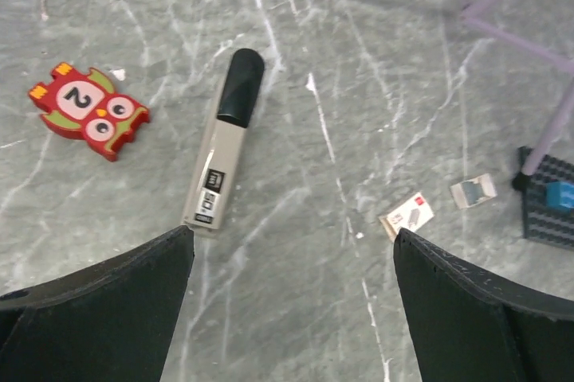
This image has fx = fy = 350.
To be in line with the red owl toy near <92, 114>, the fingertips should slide 15.4 centimeters to the left.
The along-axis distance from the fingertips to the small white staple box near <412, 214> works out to 12.6 centimeters.
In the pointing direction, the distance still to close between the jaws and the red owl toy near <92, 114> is 12.3 centimeters.
